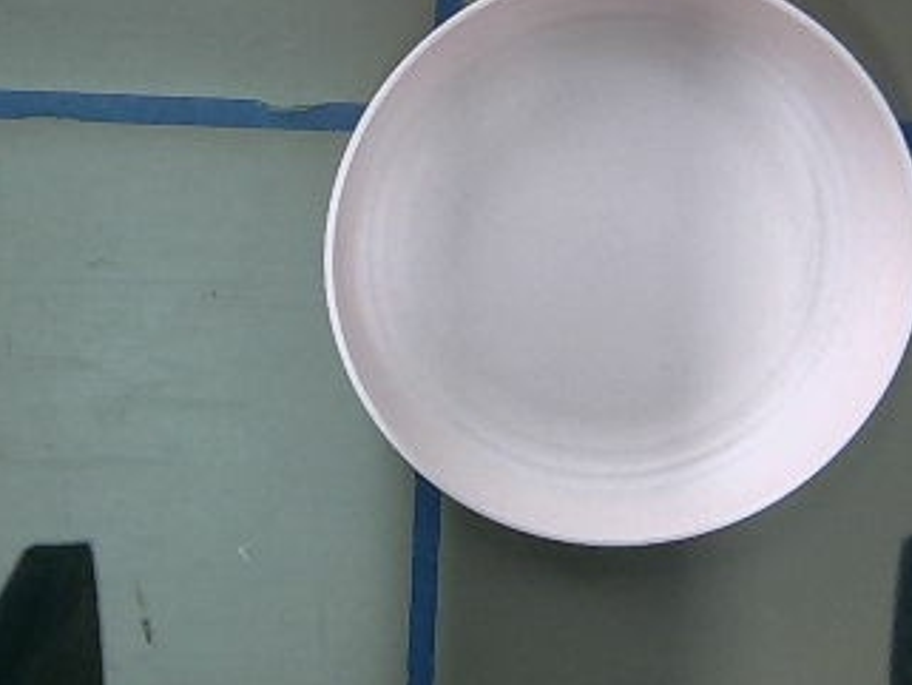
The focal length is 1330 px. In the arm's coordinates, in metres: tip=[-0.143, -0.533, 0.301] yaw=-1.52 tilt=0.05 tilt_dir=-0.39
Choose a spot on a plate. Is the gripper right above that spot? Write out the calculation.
Plate: at (623, 231)
Spot straight below the gripper: (435, 227)
Gap right in the picture ≈ 0.064 m
Gap up in the picture ≈ -0.003 m
Picture right, in the arm's axes = (cos(yaw), sin(yaw)) = (cos(-1.52), sin(-1.52)) = (0.051, -0.999)
Picture up, in the arm's axes = (-sin(yaw), cos(yaw)) = (0.999, 0.051)
Move = gap right × picture right + gap up × picture up = 0.064 × (0.051, -0.999) + (-0.003) × (0.999, 0.051) = (0.000, -0.064) m
New position = tip + move = (-0.143, -0.533) + (0.000, -0.064) = (-0.143, -0.597) m
Distance to move = √(0.000² + (-0.064)²) = 0.064 m
Lined up (within 0.02 m)? 0.064 ≥ 0.02, so no
